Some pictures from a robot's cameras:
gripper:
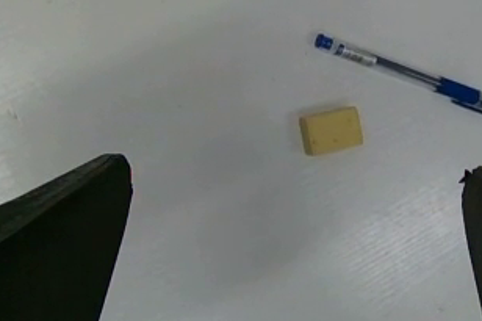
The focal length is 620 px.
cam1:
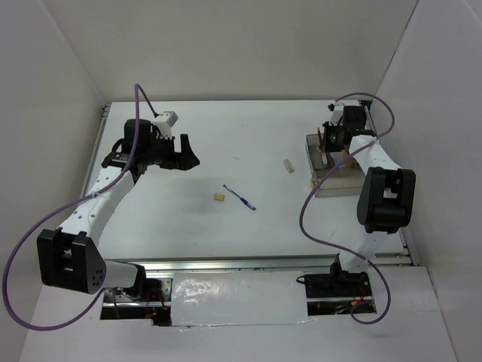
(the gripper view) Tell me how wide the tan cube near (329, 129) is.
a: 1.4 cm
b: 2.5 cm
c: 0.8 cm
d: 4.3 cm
b
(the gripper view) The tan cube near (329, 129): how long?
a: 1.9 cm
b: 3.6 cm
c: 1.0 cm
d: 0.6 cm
b
